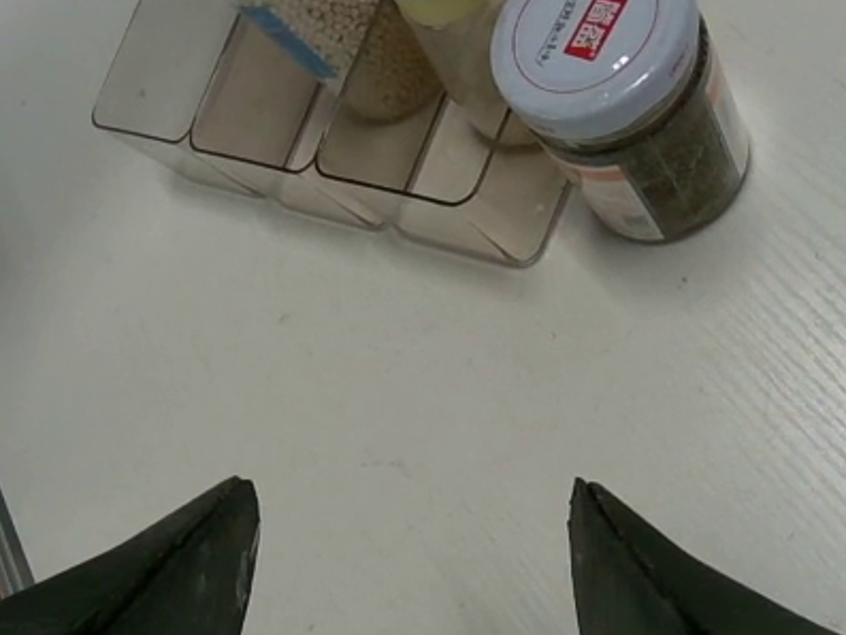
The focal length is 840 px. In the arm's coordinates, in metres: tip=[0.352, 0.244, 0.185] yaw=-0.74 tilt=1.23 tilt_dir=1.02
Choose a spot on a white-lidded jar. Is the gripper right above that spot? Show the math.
White-lidded jar: pixel (606, 64)
Where the gripper would land: (650, 579)
Error right in the image ≈ 0.022 m, ignoring height (the point only appears left of the landing spot because of the viewpoint)
Error up in the image ≈ 0.132 m
Image right, in the arm's axes = (cos(yaw), sin(yaw)) = (cos(-0.74), sin(-0.74)) = (0.738, -0.674)
Image up, in the arm's axes = (-sin(yaw), cos(yaw)) = (0.674, 0.738)
Move = error right × image right + error up × image up = 0.022 × (0.738, -0.674) + 0.132 × (0.674, 0.738) = (0.105, 0.083) m
Goal = tip + move = (0.352, 0.244) + (0.105, 0.083) = (0.457, 0.327) m
Length of the move = √(0.105² + 0.083²) = 0.134 m
Lined up (within 0.02 m)? 0.134 ≥ 0.02, so no
